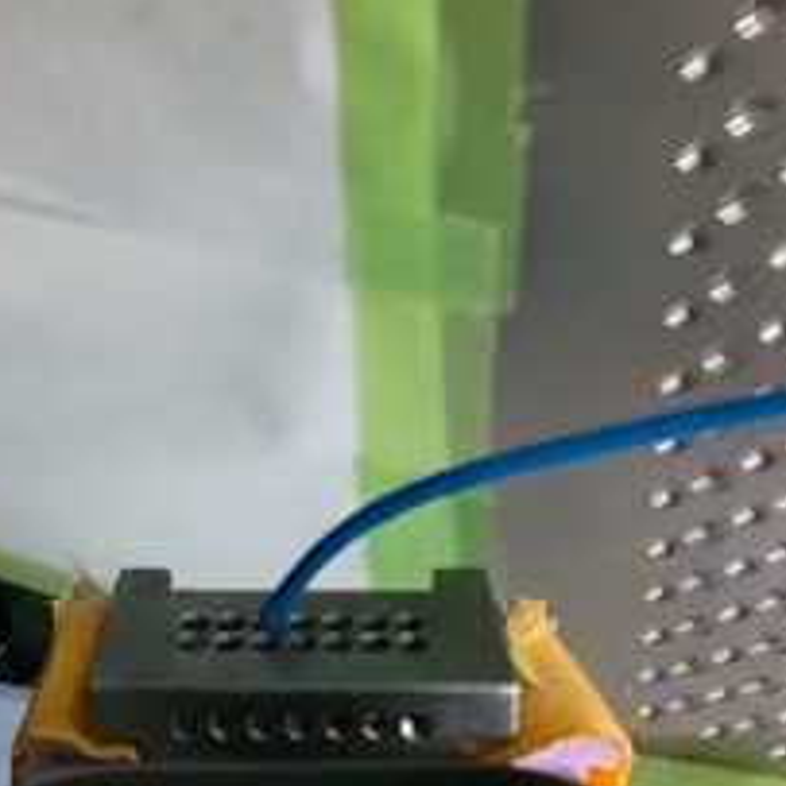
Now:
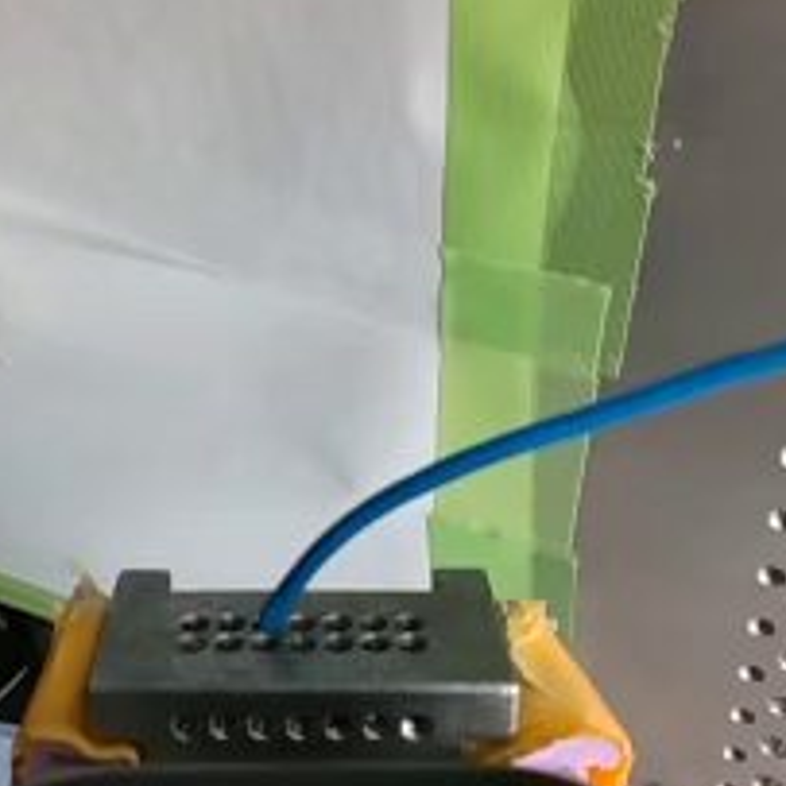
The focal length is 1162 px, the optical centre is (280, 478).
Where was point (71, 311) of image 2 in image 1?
[11, 274]
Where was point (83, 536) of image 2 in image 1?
[35, 494]
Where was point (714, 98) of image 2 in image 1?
[573, 47]
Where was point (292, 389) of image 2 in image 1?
[219, 340]
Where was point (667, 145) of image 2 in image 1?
[536, 91]
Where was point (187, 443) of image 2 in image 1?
[127, 398]
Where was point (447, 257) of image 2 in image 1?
[349, 209]
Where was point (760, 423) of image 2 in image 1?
[640, 354]
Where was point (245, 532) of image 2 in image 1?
[186, 483]
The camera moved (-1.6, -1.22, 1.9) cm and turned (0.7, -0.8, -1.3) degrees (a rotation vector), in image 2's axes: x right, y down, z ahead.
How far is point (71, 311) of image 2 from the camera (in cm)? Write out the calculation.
In image 1: (11, 274)
Lens distortion: small
With the camera's turn undone = (11, 274) rotated by (-0.7, 0.8, 1.3) degrees = (33, 283)
Parallax in x = 33 - 71 = -38 px
Pixels from centre = 33 - 280 = -247 px
Depth = (focal length * move right - pixels from centre * move ahead) / parallax = (1162 * (-1.6) - (-247) * 1.9) / (-38) = (-1859.2 - (-469.3)) / (-38) = -1389.9 / (-38) = 36.6 cm
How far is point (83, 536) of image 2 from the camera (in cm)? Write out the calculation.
In image 1: (35, 494)
Lens distortion: small
With the camera's turn undone = (35, 494) rotated by (-0.7, 0.8, 1.3) degrees = (51, 503)
Parallax in y = 503 - 536 = -33 px
Pixels from centre = 503 - 478 = 25 px
Depth = (focal length * move down - pixels from centre * move ahead) / parallax = (1162 * (-1.22) - 25 * 1.9) / (-33) = (-1417.64 - 47.5) / (-33) = -1465.14 / (-33) = 44.4 cm
